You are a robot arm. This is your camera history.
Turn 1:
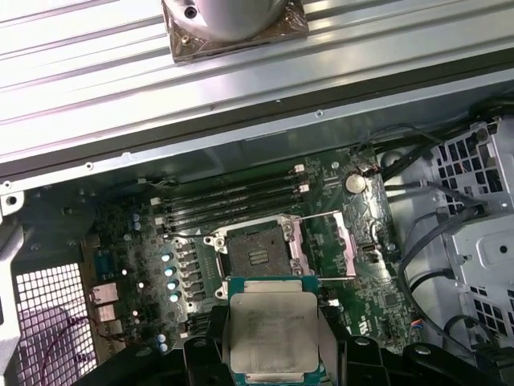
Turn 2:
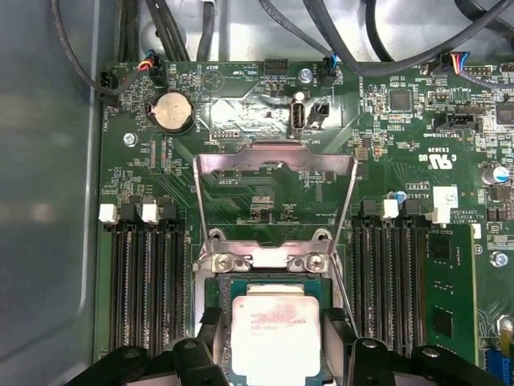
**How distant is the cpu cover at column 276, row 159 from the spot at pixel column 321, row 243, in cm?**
5.0 centimeters.

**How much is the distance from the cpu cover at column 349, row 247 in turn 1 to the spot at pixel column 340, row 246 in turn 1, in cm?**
5.3 centimeters.

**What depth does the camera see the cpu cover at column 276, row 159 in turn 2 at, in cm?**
17.0 centimeters.

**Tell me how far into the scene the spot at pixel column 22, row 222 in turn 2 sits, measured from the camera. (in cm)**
11.7 centimeters.

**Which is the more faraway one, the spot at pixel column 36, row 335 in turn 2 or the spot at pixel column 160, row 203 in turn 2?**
The spot at pixel column 160, row 203 in turn 2.

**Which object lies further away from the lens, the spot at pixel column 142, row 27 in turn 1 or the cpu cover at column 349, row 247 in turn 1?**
The spot at pixel column 142, row 27 in turn 1.

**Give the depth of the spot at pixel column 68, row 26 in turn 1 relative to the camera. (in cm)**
37.4 centimeters.

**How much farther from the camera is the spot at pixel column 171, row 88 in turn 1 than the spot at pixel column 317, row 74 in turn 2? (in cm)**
19.4 centimeters.

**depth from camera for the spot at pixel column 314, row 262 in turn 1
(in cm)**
32.5 centimeters.

